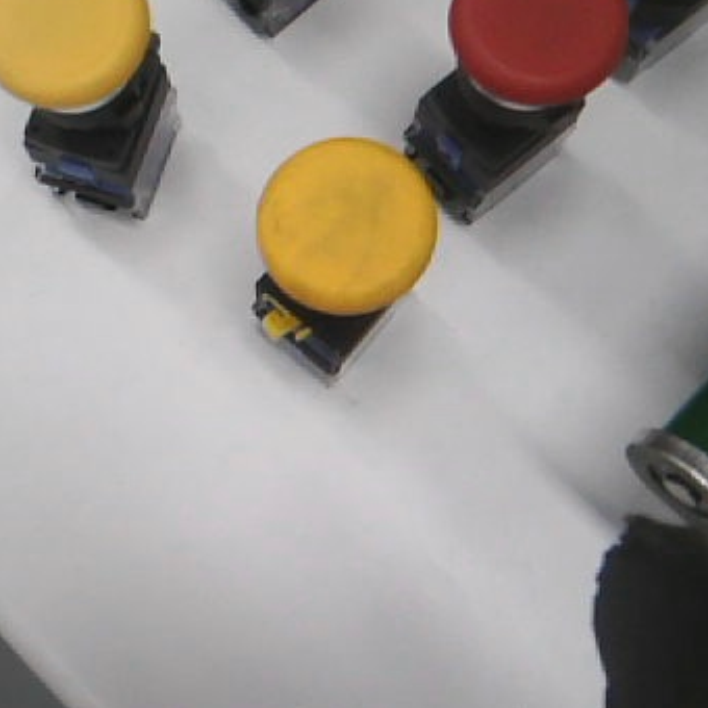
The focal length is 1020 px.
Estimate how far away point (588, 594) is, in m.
0.266
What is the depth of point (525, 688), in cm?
26.2
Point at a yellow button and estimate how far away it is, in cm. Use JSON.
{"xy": [65, 17], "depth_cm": 22.4}
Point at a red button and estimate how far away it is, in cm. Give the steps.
Location: (538, 19)
Edges: (450, 22), (627, 22)
Size in pixels = 627 - 450 = 177 px
Real size ≈ 3.8 cm
Distance from the camera = focal length × real size / size in pixels = 1020 × 3.8 / 177 = 21.9 cm
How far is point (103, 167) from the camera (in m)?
0.259
